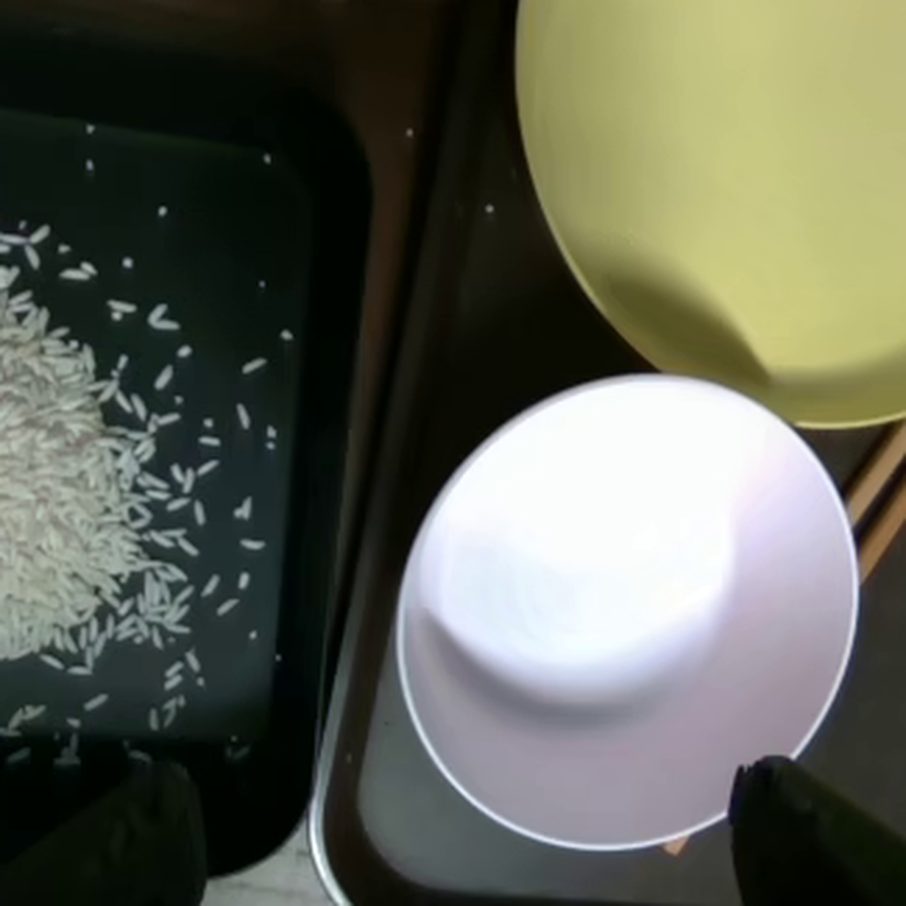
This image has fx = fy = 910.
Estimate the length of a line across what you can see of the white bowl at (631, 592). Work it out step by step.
Physical span ≈ 11.9 cm
Opposite edges: (440, 769), (809, 454)
Span in the image = √((809 - 440)² + (769 - 454)²) = 485 px
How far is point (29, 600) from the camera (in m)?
0.231
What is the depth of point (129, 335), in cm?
22.8
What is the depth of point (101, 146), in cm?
22.0
